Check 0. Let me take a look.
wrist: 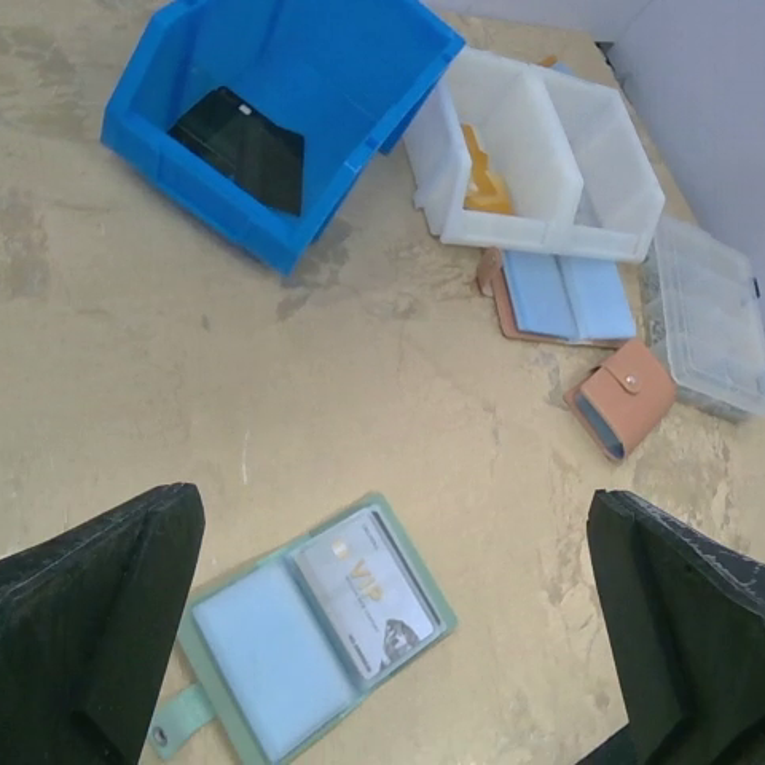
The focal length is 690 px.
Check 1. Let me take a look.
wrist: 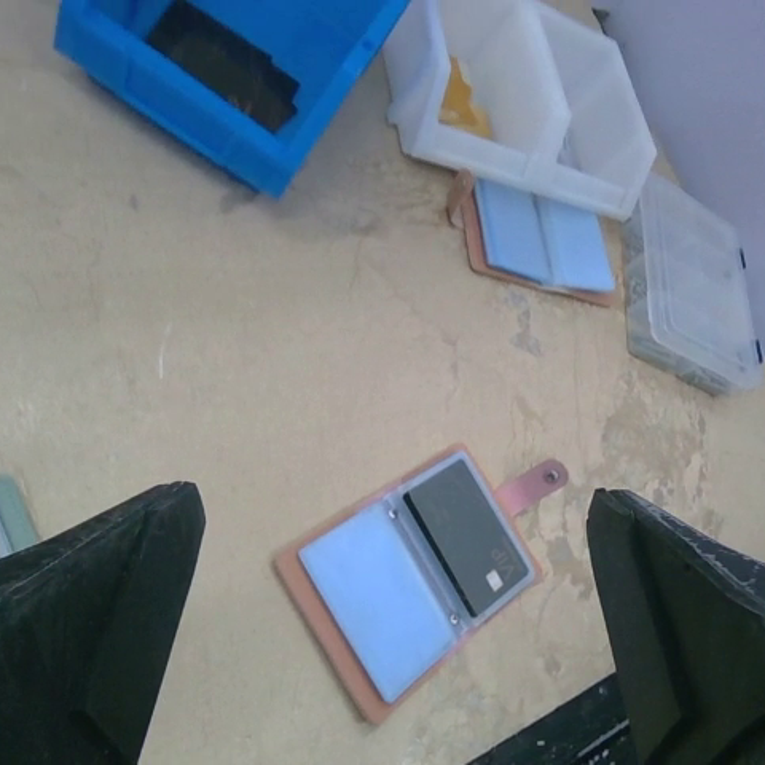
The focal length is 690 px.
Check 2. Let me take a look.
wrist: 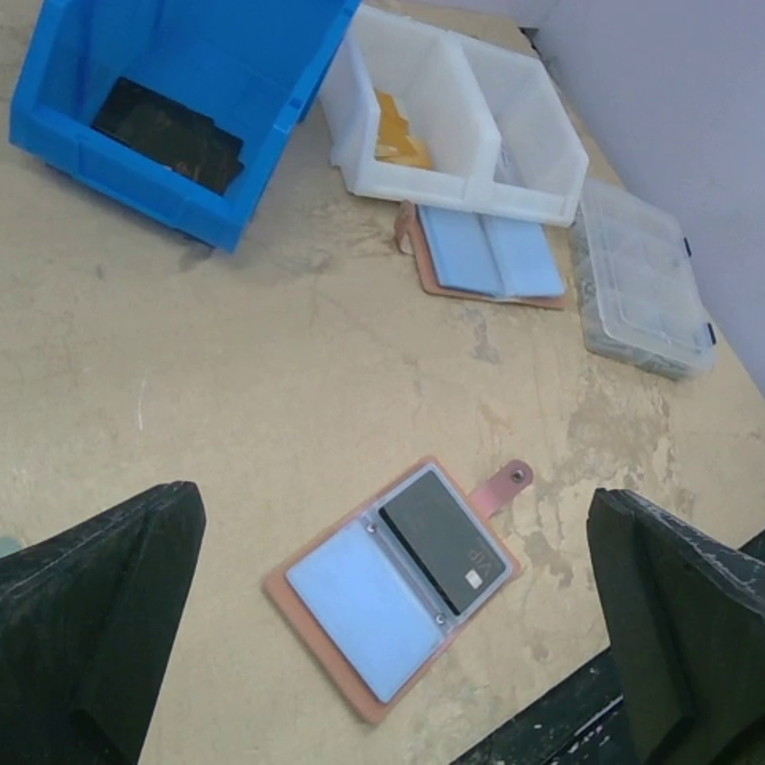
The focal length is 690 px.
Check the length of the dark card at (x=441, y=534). ~8.4 cm
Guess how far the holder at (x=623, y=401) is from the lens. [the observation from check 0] ~59.8 cm
